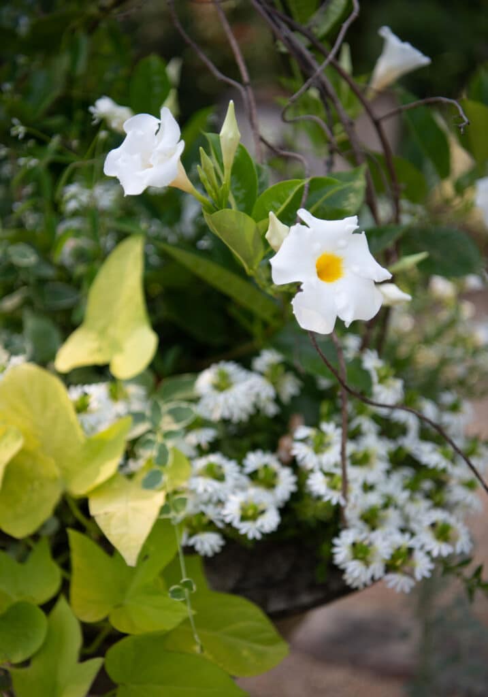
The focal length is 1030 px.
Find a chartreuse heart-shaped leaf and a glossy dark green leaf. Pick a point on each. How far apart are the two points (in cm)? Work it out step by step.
Chartreuse heart-shaped leaf: pixel (114, 318), depth ≈ 69.7 cm
Glossy dark green leaf: pixel (226, 282), depth ≈ 66.6 cm
Difference across the image ≈ 8.0 cm
Depth difference = 69.7 - 66.6 = 3.1 cm
Straight-line distance = √(difference across the image² + depth difference²) = √(8.0² + 3.1²) = 8.6 cm
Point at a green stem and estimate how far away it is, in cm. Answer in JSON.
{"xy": [187, 592], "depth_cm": 57.4}
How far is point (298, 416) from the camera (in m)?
0.721
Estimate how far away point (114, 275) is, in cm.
69.7
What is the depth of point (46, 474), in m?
0.631
